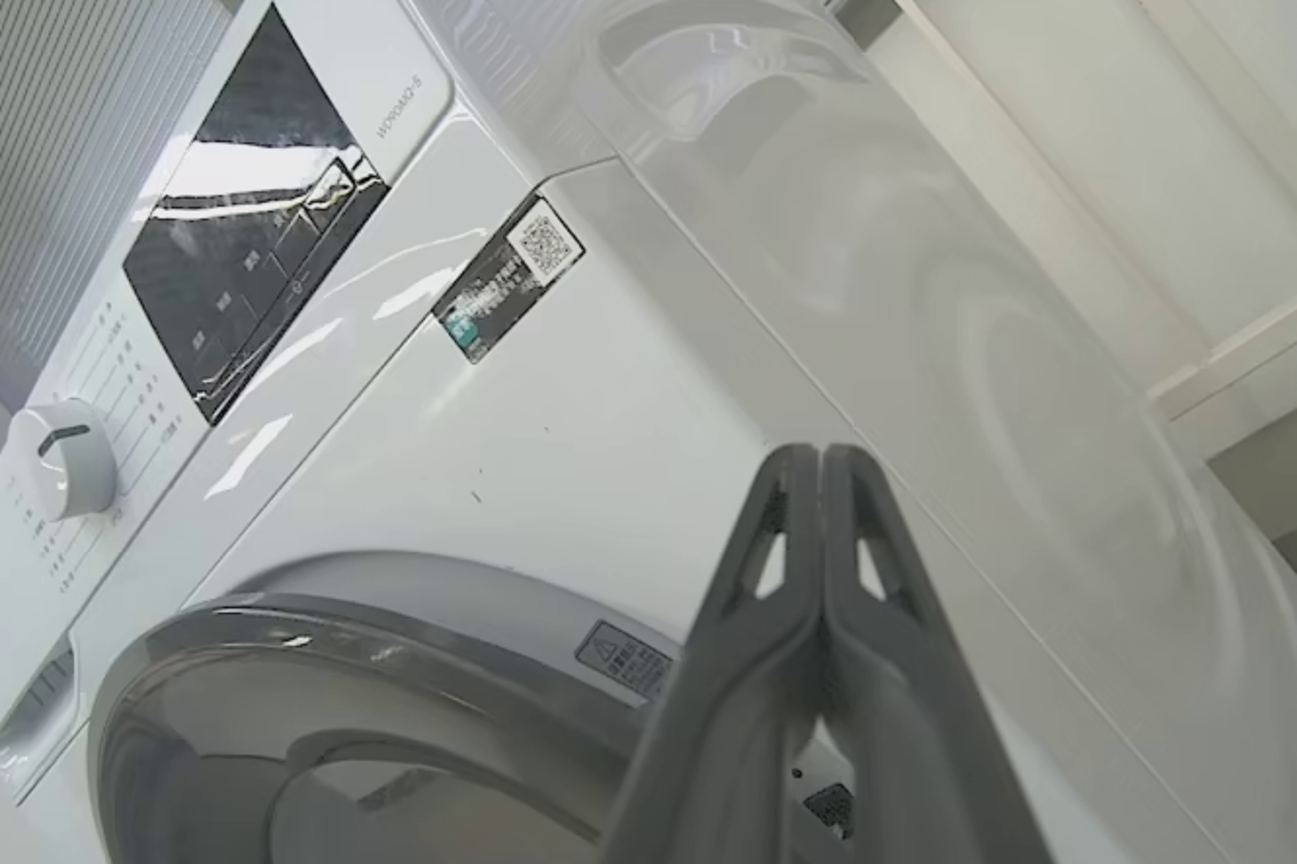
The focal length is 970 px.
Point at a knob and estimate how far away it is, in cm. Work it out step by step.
Pixel: (59, 441)
Endpoints: (45, 405), (82, 514)
Span in pixels = sqrt((82 - 45)^2 + (514 - 405)^2) = 115 px
True span: about 5.0 cm
Depth = focal length * true span / span in pixels = 970 * 5.0 / 115 = 42.2 cm
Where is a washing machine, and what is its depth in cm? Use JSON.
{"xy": [562, 246], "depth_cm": 29.6}
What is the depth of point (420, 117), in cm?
30.3
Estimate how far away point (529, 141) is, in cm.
29.9
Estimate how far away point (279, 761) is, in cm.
41.0
